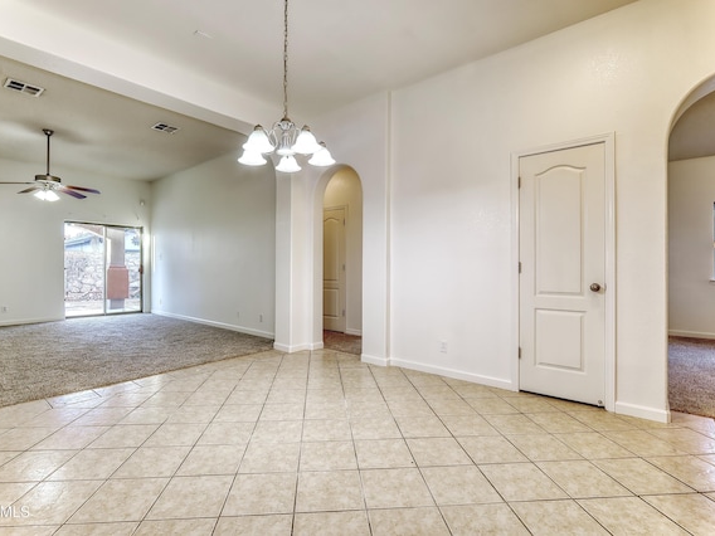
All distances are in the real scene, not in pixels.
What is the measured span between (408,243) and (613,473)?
2.65 meters

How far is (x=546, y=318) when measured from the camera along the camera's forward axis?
129 inches

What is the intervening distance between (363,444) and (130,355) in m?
3.80

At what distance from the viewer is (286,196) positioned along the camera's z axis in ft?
16.2

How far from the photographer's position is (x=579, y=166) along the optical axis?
3.11 meters

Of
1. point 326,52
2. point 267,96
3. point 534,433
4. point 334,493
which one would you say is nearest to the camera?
point 334,493

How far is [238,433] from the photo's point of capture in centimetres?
254

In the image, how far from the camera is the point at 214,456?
7.29ft

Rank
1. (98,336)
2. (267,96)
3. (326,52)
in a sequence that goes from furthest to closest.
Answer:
(98,336) > (267,96) > (326,52)

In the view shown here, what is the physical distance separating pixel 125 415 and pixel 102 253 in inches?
279

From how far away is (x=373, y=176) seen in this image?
4328 mm

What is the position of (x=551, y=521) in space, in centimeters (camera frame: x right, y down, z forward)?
(89, 116, 169)

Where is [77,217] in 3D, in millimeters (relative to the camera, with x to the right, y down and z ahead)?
(-6036, -1101, 7627)

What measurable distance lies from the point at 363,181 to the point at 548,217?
6.81 feet

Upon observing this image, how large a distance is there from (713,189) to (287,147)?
24.1ft

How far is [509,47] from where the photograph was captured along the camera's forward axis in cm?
343

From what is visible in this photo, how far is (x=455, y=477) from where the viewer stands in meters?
2.03

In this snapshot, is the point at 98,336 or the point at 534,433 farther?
the point at 98,336

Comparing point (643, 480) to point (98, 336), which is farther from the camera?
point (98, 336)

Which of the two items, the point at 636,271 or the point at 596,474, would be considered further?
the point at 636,271

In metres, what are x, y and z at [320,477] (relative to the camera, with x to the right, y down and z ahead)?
(-0.21, 1.17, 2.02)

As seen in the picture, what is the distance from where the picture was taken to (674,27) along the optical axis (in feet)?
8.99

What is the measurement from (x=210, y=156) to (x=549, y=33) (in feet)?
19.2
